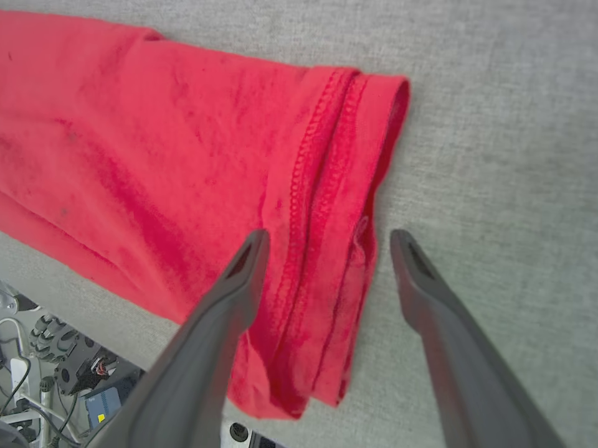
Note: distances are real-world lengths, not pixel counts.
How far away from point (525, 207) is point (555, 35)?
0.055m

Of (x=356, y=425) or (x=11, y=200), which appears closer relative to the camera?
(x=356, y=425)

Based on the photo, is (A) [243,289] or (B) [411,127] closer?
(A) [243,289]

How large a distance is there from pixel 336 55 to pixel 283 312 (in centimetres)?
10.1

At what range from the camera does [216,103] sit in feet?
0.422

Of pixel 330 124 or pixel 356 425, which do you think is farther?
pixel 356 425

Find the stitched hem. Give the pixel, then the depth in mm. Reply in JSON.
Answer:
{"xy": [328, 187], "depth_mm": 110}

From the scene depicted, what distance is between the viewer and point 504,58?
3.59 inches

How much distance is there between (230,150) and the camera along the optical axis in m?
0.129

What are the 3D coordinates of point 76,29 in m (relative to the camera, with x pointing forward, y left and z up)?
(0.159, 0.115, 0.100)

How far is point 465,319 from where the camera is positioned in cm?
6.9

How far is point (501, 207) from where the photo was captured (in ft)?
0.314

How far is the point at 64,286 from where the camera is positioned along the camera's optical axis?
21.7 cm

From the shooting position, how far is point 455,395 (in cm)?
6.0

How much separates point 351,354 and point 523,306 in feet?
0.217

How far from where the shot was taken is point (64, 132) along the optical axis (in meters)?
0.170

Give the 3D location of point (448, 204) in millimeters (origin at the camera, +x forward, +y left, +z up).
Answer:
(103, -52, 7)

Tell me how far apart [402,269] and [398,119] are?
5.2 centimetres
